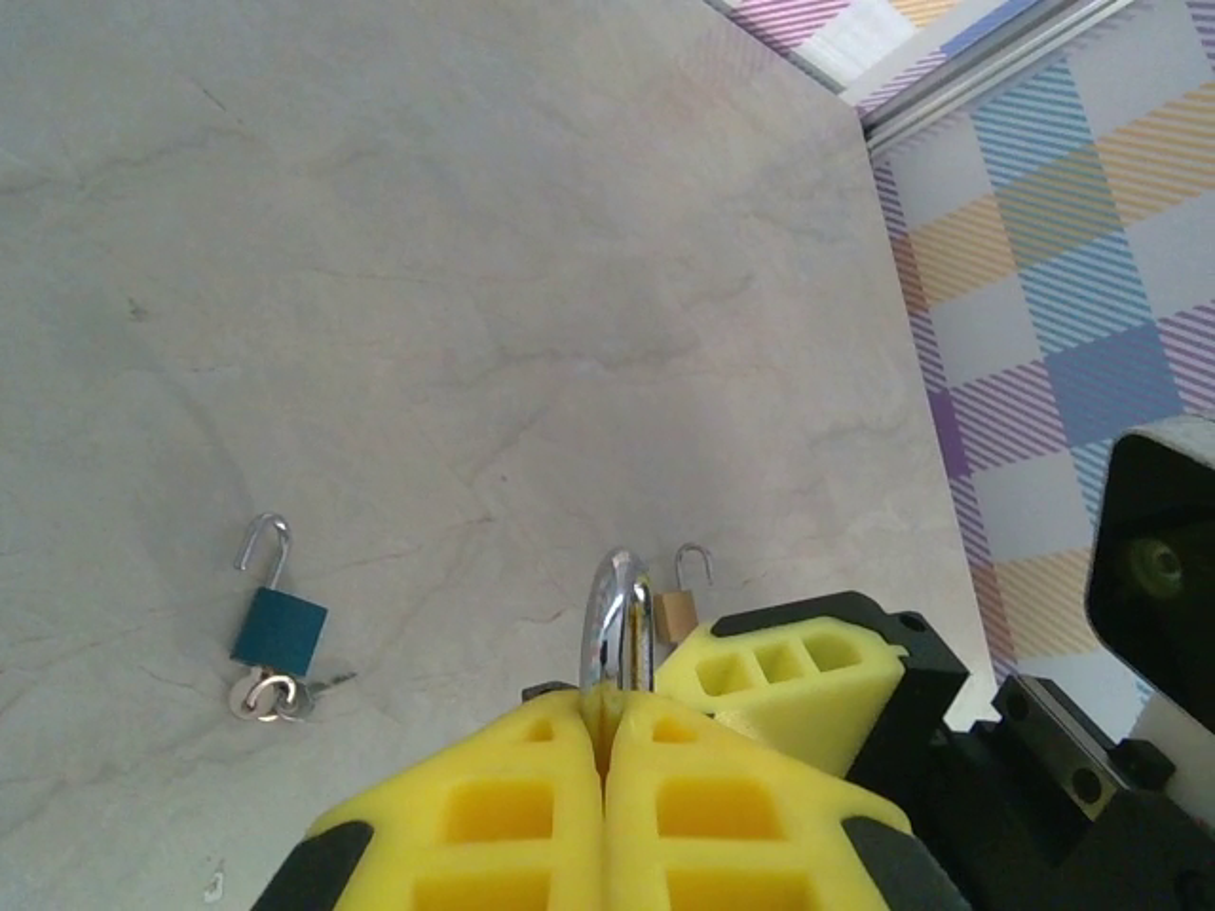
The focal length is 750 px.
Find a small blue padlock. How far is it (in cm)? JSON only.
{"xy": [280, 634], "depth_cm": 24.7}
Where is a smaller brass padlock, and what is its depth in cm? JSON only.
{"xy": [672, 617], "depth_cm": 37.0}
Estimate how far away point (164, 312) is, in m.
0.259
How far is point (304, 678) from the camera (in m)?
0.257
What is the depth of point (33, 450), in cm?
22.4
